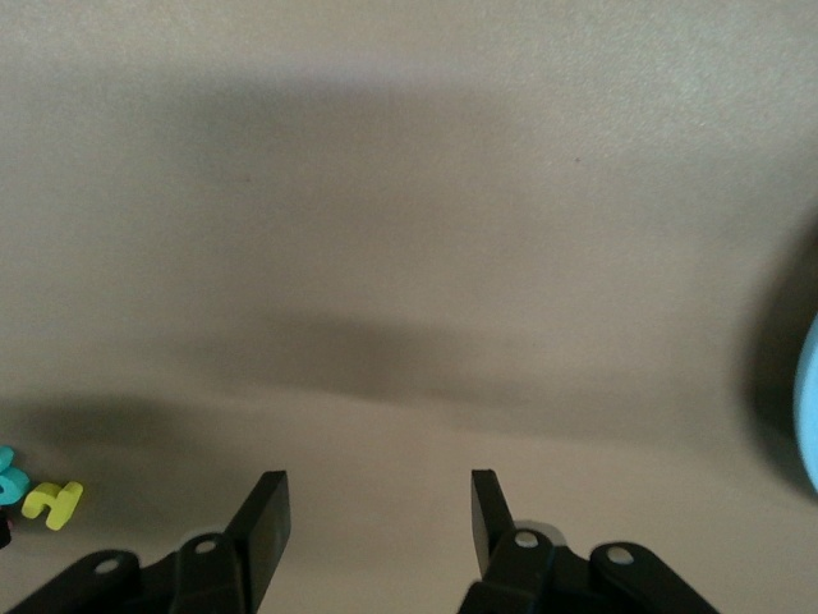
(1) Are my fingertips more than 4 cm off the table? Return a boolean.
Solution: True.
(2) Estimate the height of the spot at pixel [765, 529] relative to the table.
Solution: Measured up from the table, the spot at pixel [765, 529] is at 0.0 cm.
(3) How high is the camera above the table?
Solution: The lens's height over the table is 19.4 cm.
